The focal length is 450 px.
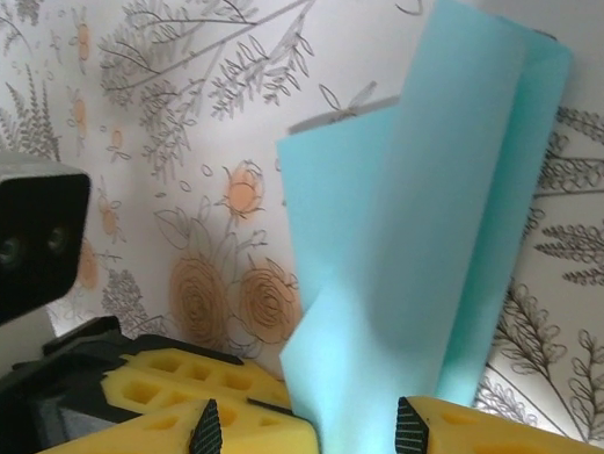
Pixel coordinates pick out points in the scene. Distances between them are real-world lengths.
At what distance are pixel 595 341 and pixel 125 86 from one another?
0.643 feet

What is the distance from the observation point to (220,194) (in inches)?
6.45

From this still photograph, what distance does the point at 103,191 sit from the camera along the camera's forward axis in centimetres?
22.7

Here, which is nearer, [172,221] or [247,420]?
[247,420]

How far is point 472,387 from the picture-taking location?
10.5cm

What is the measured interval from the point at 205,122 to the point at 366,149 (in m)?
0.072

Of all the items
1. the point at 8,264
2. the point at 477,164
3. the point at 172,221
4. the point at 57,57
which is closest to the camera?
the point at 477,164

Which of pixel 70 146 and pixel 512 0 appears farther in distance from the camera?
pixel 70 146

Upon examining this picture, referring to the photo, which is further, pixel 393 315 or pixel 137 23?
pixel 137 23

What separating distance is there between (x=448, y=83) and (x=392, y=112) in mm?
20

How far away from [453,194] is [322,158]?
0.044 meters

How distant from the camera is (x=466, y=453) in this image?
0.215ft

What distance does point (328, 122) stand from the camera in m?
0.128

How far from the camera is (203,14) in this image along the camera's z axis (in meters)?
0.160

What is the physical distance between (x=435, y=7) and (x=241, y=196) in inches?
3.32

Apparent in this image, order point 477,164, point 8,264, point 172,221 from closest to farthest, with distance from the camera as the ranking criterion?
1. point 477,164
2. point 8,264
3. point 172,221

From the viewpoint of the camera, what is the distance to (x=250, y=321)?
0.159 m

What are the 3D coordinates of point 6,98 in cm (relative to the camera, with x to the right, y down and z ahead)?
(-20.3, -8.8, 31.2)

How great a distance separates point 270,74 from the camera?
14.1 centimetres

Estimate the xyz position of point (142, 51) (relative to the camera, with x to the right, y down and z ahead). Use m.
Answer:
(-0.066, -0.072, 0.189)

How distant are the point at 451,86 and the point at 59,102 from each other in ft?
0.761

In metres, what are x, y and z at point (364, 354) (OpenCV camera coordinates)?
(0.016, 0.033, 0.115)

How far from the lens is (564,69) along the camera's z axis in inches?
3.39
